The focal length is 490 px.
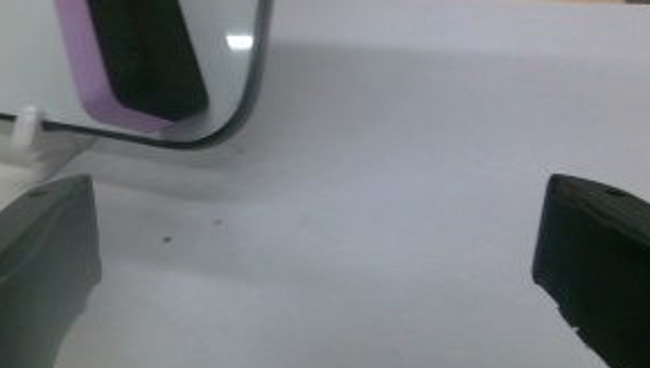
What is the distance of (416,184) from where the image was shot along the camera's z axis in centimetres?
22.4

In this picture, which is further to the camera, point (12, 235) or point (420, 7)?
point (420, 7)

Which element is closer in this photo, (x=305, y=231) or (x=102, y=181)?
(x=305, y=231)

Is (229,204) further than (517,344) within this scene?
Yes

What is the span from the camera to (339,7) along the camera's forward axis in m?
0.383

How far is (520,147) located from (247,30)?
0.141 metres

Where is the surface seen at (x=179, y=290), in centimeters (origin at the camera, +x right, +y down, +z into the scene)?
(-5.4, 3.9, 17.9)

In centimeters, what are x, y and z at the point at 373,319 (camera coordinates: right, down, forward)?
(1.6, 4.6, 17.1)

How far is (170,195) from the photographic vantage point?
21.8cm

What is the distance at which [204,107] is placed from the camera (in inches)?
7.88

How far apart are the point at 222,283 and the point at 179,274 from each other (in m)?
0.018

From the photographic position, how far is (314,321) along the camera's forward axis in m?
0.169

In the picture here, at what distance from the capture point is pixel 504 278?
18.4 centimetres

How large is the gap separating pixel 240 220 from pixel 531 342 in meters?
0.114

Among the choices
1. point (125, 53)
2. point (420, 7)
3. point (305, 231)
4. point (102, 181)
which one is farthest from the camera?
point (420, 7)

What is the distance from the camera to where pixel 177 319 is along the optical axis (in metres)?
0.169

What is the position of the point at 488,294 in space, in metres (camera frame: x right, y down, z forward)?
(0.056, 0.038, 0.179)

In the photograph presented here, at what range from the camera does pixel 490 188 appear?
22.1 centimetres

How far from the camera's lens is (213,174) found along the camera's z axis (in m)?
0.229

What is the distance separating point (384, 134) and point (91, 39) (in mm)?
148

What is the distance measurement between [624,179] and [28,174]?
10.91 inches

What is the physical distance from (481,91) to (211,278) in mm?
188

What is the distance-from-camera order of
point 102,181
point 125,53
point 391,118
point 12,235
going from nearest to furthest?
point 12,235, point 125,53, point 102,181, point 391,118
